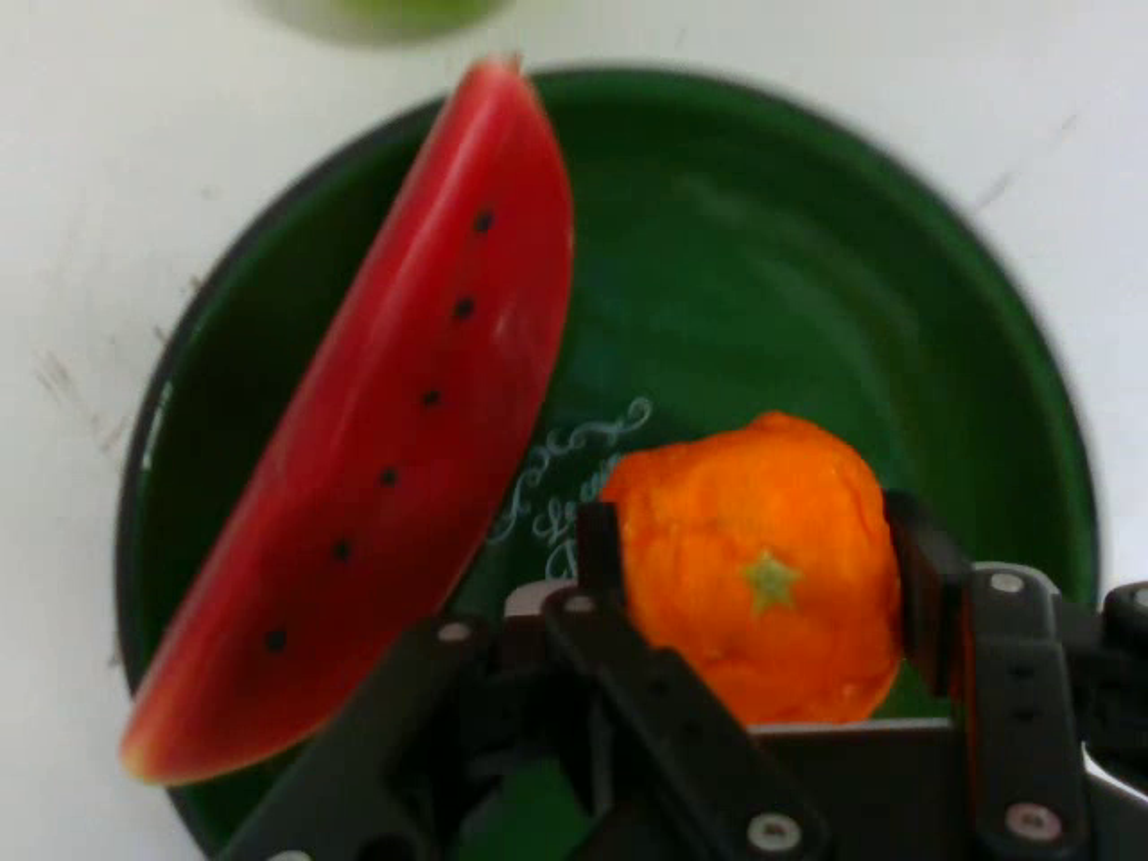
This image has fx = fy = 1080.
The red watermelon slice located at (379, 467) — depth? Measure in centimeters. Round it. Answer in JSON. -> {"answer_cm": 21}
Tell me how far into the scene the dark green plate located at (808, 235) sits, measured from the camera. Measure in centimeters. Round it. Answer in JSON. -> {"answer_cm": 26}
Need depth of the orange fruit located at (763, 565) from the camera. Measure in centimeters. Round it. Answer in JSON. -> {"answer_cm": 17}
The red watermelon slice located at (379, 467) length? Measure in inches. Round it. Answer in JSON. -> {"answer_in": 6}
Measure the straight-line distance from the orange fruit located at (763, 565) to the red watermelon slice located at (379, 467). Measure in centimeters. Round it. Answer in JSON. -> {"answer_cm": 8}
